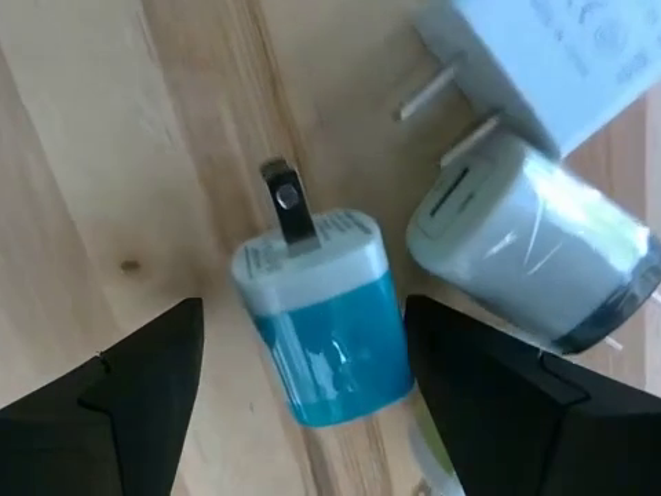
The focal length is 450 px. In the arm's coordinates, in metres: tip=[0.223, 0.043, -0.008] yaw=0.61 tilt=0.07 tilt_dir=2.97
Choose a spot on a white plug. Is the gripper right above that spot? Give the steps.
White plug: pixel (552, 61)
Going straight down, the gripper lands at: (315, 322)
Offset right in the image ≈ 0.036 m
Offset up in the image ≈ 0.058 m
Image right, in the arm's axes = (cos(yaw), sin(yaw)) = (cos(0.61), sin(0.61)) = (0.820, 0.573)
Image up, in the arm's axes = (-sin(yaw), cos(yaw)) = (-0.573, 0.820)
Move = offset right × image right + offset up × image up = 0.036 × (0.820, 0.573) + 0.058 × (-0.573, 0.820) = (-0.004, 0.068) m
Target = tip + move = (0.223, 0.043) + (-0.004, 0.068) = (0.219, 0.111) m
Distance to move = √((-0.004)² + 0.068²) = 0.068 m
Lined up (within 0.02 m)? 0.068 ≥ 0.02, so no
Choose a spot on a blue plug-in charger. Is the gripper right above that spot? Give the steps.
Blue plug-in charger: pixel (310, 269)
Going straight down, the gripper lands at: (315, 322)
Offset right in the image ≈ -0.003 m
Offset up in the image ≈ 0.023 m
Image right, in the arm's axes = (cos(yaw), sin(yaw)) = (cos(0.61), sin(0.61)) = (0.820, 0.573)
Image up, in the arm's axes = (-sin(yaw), cos(yaw)) = (-0.573, 0.820)
Move = offset right × image right + offset up × image up = -0.003 × (0.820, 0.573) + 0.023 × (-0.573, 0.820) = (-0.016, 0.017) m
Target = tip + move = (0.223, 0.043) + (-0.016, 0.017) = (0.207, 0.060) m
Distance to move = √((-0.016)² + 0.017²) = 0.023 m
Lined up (within 0.02 m)? 0.023 ≥ 0.02, so no
